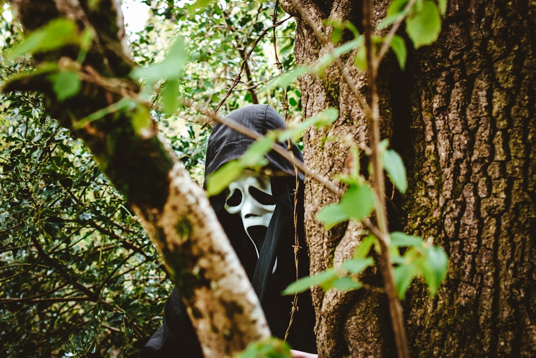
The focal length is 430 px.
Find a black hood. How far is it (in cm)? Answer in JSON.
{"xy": [240, 142], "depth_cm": 123.5}
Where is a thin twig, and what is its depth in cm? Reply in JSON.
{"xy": [274, 148], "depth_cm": 54.3}
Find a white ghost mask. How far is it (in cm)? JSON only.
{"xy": [252, 204], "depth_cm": 122.3}
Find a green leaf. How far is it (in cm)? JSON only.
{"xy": [46, 38], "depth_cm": 42.7}
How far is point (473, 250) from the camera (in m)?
0.775
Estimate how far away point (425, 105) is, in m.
0.844
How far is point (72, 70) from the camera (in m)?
0.461
